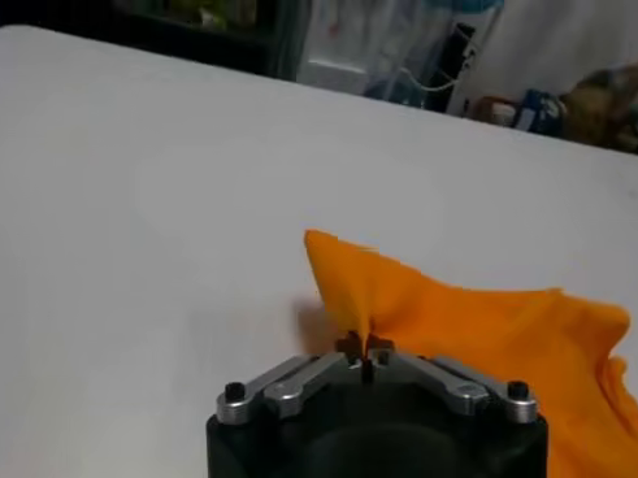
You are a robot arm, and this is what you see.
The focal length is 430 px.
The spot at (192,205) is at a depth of 0.35 m.
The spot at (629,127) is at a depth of 2.22 m.
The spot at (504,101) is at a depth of 2.30 m.
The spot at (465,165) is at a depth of 0.55 m.
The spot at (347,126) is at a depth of 0.53 m.
